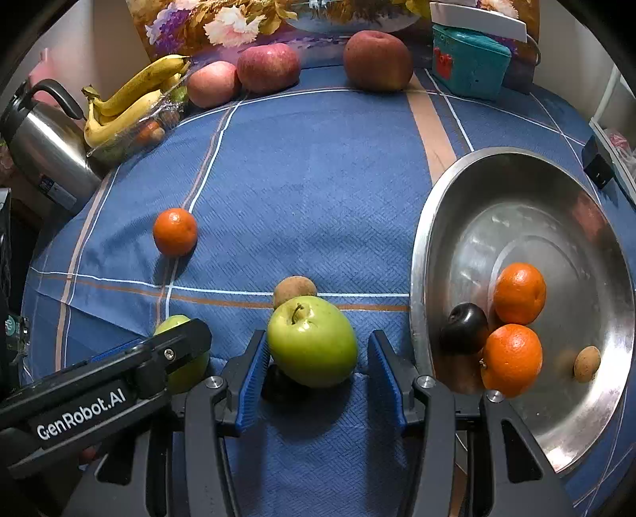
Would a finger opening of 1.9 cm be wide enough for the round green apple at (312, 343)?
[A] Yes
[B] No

[B] No

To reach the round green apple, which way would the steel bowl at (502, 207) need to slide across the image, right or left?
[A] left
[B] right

[A] left

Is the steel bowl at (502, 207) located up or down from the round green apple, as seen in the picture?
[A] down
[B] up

[B] up

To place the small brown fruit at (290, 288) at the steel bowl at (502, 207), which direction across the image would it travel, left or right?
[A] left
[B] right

[B] right

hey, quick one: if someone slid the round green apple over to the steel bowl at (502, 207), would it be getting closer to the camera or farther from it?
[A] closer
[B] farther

[B] farther

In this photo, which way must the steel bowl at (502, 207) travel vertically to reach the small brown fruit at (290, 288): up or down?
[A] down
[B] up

[A] down

